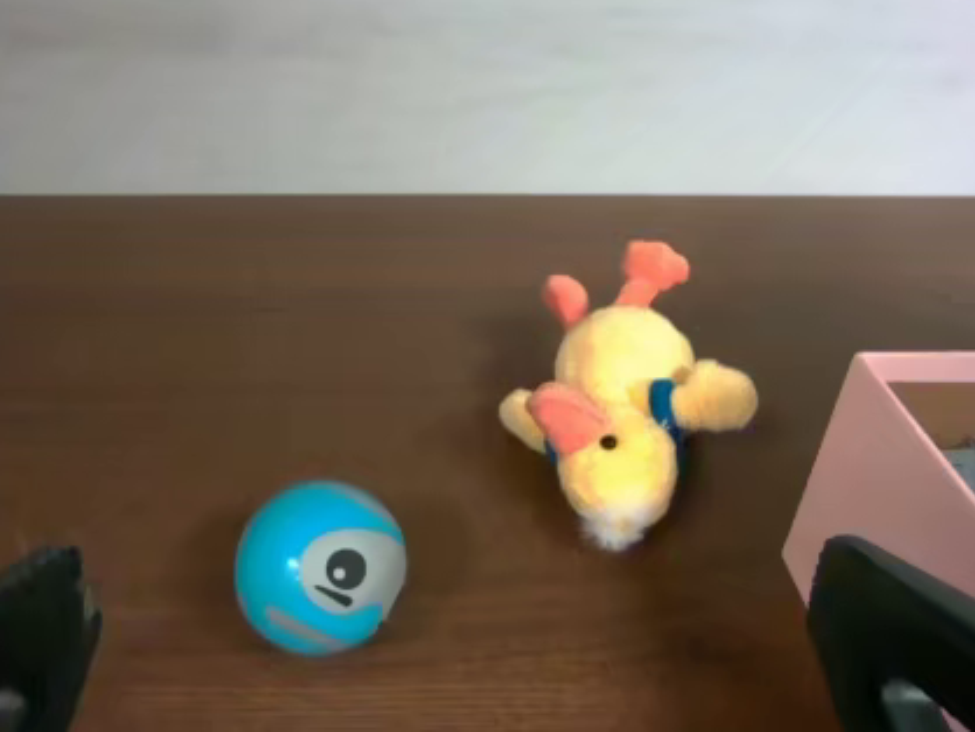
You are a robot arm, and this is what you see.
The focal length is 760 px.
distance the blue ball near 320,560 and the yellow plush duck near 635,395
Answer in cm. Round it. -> Close to 15 cm.
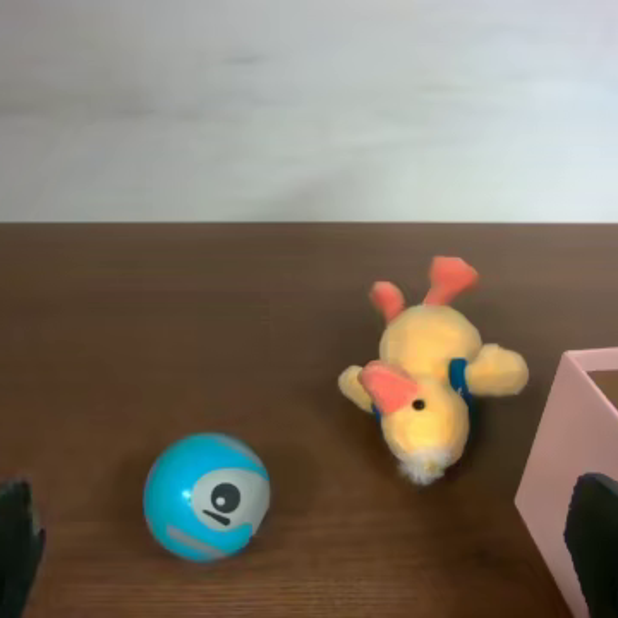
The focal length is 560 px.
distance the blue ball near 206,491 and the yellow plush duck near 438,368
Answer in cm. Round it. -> Close to 15 cm.
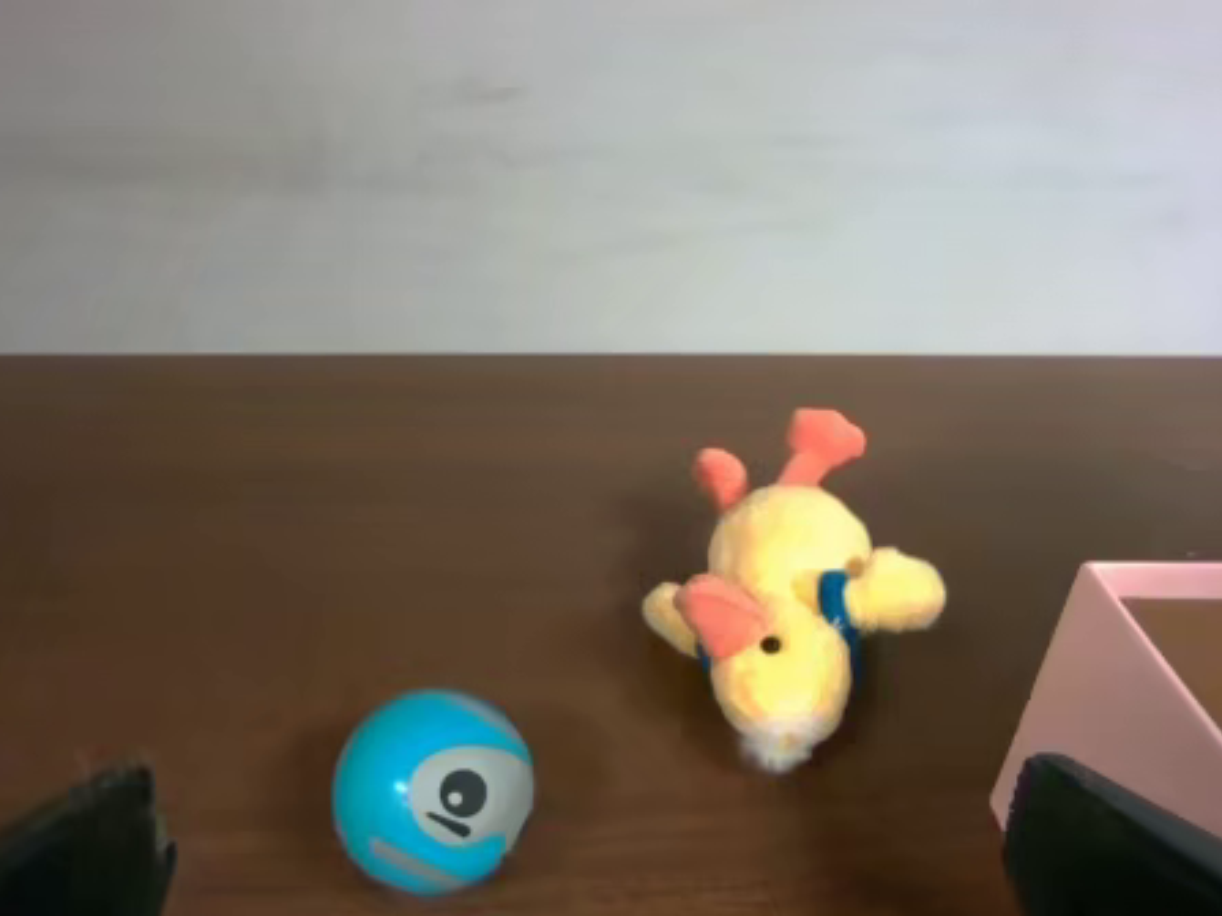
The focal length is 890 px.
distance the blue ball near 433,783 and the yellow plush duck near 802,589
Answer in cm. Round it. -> Close to 15 cm.
